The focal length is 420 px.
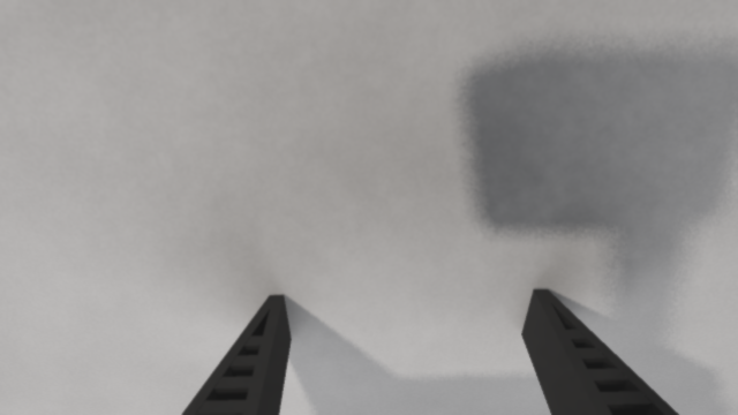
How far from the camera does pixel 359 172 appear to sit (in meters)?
0.087

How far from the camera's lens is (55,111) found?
7.8 cm

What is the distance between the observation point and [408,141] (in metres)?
0.083

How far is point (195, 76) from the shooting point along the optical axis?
0.075 m

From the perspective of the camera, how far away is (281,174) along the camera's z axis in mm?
87

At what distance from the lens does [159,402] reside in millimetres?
130

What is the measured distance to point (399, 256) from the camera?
10.0 centimetres

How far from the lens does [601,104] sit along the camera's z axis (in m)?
0.080

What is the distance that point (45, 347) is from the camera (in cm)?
11.4
